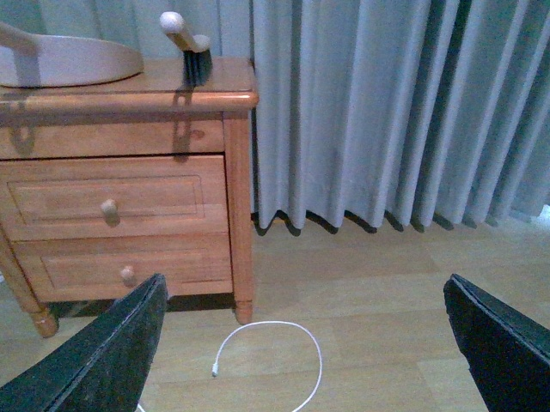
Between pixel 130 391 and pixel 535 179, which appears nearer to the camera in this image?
pixel 130 391

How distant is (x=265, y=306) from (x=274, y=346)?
5.17 inches

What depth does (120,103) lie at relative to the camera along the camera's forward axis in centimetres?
47.9

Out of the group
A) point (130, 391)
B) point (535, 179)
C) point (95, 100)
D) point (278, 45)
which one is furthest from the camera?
point (535, 179)

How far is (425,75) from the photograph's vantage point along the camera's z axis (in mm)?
841

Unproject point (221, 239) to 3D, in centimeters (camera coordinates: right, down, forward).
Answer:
(-9.6, 5.3, 61.1)

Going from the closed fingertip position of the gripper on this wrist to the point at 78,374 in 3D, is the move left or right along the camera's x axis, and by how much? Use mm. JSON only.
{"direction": "left", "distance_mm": 45}

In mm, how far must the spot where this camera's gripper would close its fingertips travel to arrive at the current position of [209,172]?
482

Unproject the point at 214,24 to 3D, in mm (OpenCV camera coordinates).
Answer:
(-142, -435, 795)

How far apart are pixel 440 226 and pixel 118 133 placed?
3.421 ft

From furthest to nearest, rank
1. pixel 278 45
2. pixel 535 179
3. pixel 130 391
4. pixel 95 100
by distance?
pixel 535 179
pixel 278 45
pixel 95 100
pixel 130 391

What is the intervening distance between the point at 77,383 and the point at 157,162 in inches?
20.36

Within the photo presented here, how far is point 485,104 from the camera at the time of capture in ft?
2.841

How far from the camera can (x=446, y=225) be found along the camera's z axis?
3.823 feet

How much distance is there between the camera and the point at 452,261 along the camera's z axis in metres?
1.014

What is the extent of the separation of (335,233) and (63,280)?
77.6 cm

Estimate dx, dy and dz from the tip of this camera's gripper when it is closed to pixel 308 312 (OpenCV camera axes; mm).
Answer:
(75, 226, 733)

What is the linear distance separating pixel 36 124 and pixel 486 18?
954 mm

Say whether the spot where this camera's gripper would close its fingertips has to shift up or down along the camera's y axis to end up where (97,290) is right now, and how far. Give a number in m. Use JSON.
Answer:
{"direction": "down", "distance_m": 0.129}

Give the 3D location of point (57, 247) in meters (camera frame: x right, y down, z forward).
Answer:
(-0.377, 0.065, 0.587)

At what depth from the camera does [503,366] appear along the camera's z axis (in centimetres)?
7.9

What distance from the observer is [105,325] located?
76mm

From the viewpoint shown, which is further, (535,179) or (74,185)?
(535,179)

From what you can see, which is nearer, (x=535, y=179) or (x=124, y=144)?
(x=124, y=144)

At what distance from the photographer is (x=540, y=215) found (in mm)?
1106

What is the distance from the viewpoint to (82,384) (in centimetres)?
6.4

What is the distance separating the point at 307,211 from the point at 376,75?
1.624 ft
